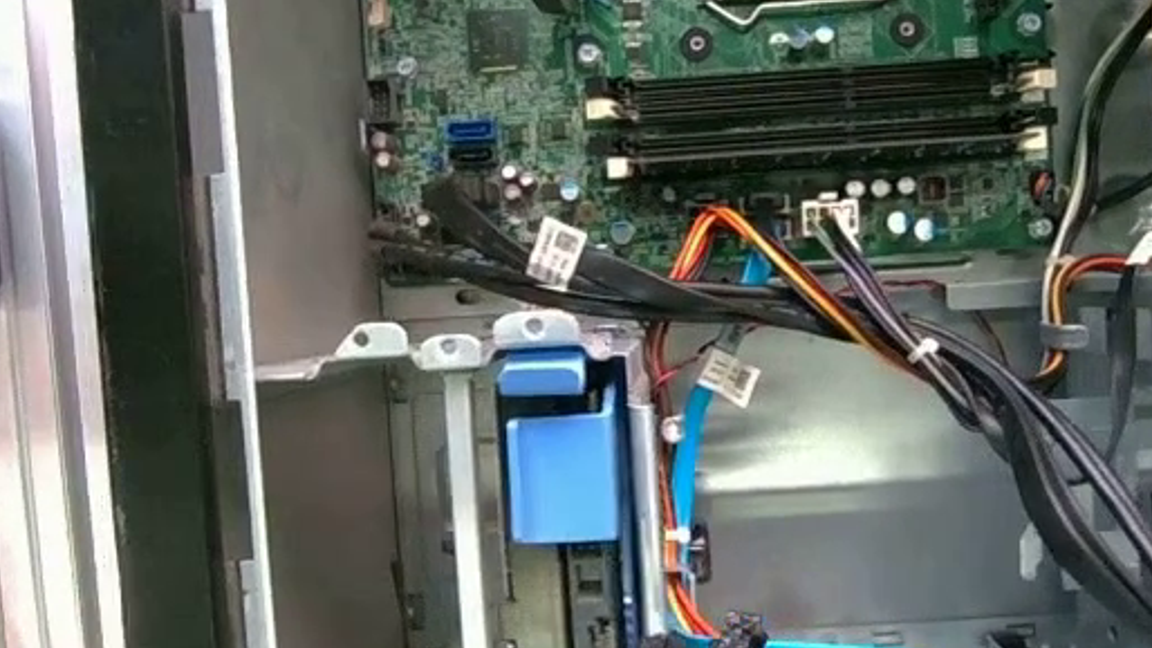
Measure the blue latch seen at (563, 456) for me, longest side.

About 4.0cm, I think.

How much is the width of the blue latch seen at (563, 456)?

Probably around 2.4cm.

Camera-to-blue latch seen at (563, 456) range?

18.4cm from the camera.

